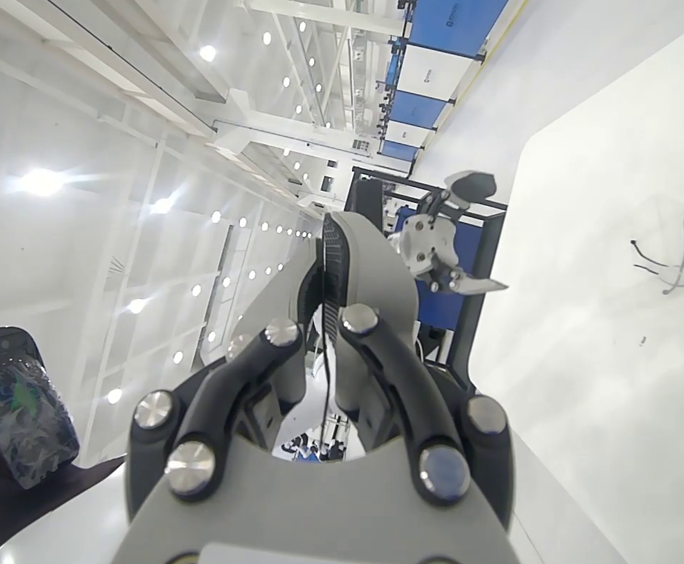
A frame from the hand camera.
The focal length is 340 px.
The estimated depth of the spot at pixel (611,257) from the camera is 484 millimetres.
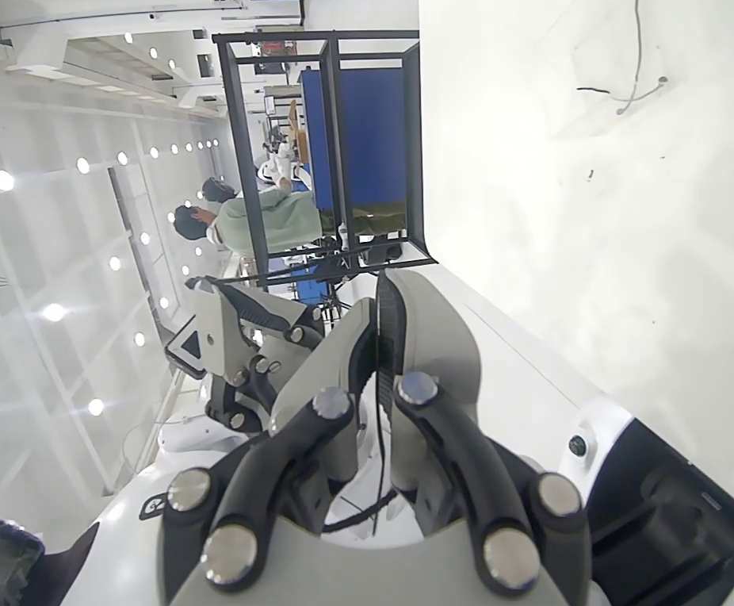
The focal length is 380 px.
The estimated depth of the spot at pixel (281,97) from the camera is 5316 millimetres.
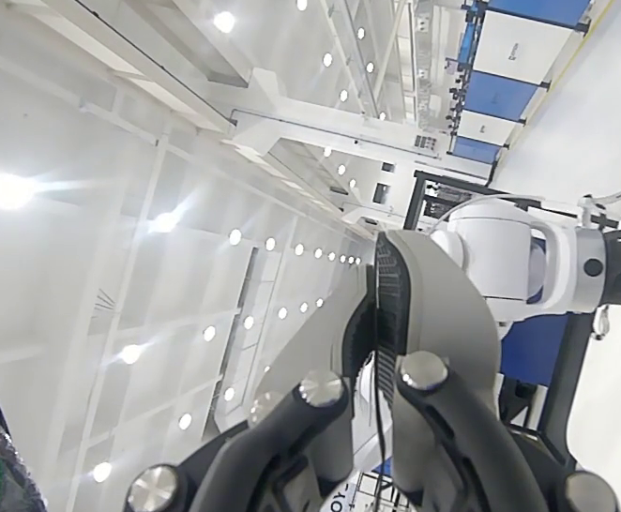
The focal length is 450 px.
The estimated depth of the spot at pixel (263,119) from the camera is 5100 millimetres.
